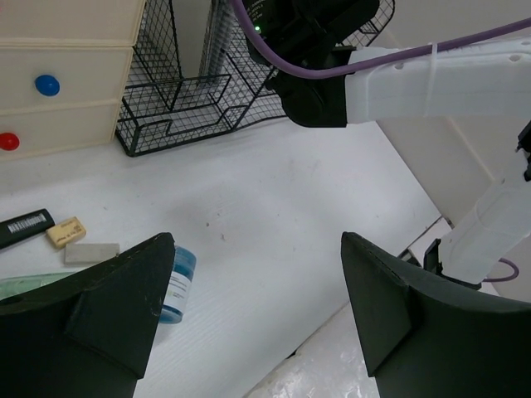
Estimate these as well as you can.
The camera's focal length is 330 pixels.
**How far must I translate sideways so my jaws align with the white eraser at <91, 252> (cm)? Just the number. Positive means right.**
-18.9

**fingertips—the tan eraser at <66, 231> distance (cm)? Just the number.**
29.3

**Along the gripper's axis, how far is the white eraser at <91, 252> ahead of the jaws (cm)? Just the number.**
10.2

